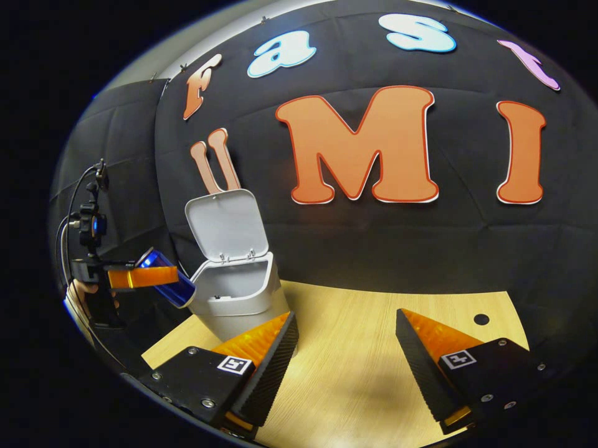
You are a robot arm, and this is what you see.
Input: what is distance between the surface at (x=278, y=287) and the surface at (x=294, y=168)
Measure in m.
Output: 0.320
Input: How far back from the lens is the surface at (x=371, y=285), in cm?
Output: 55.7
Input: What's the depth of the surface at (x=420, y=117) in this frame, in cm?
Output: 29.3
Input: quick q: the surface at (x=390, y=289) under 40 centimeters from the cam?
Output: No
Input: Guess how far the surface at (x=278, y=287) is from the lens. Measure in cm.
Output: 43.6
